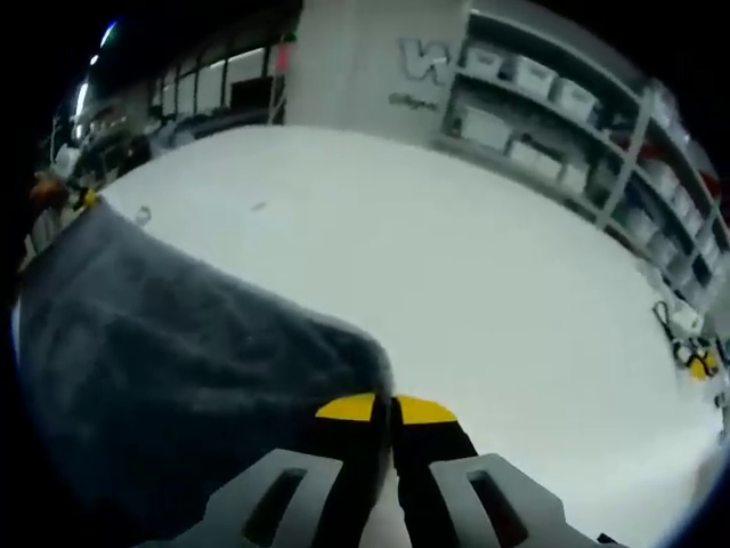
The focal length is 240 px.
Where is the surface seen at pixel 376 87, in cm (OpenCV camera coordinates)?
(-3.2, -190.6, 176.9)

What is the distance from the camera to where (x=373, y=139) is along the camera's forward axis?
1.997 ft

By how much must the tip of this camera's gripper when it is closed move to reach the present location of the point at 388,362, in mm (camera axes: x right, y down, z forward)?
(-6, -9, 11)

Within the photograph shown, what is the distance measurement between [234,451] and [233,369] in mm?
48

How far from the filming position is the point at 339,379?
12.0 cm

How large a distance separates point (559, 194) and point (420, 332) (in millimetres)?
2474

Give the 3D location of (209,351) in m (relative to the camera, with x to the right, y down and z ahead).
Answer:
(-0.103, 0.040, 0.115)

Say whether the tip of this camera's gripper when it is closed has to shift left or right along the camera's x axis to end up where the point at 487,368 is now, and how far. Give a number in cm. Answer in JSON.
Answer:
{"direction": "right", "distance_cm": 6.1}

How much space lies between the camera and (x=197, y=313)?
0.132 m

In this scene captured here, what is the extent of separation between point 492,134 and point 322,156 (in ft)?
5.711

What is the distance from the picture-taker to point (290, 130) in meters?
0.629

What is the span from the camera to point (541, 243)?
1.008 ft

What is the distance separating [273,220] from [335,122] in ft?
7.963

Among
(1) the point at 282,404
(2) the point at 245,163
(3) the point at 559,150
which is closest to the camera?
(1) the point at 282,404

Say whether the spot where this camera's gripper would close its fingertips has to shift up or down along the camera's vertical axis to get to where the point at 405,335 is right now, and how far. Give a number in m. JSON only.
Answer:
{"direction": "up", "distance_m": 0.022}

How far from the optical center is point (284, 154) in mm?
410

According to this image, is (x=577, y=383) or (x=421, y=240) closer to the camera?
(x=577, y=383)

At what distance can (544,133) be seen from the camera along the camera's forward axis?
1504 mm

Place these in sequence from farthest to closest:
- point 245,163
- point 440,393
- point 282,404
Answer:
point 245,163
point 440,393
point 282,404

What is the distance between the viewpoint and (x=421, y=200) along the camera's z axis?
320mm

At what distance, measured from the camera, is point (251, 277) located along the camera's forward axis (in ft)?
0.553

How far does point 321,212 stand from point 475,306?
18.4 centimetres

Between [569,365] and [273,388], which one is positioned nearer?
[273,388]

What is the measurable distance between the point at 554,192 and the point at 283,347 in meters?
2.528

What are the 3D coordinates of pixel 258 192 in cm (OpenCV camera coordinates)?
(-16.0, -12.1, 27.3)

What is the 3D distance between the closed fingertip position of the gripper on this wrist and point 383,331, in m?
0.038

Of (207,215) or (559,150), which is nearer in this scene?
(207,215)
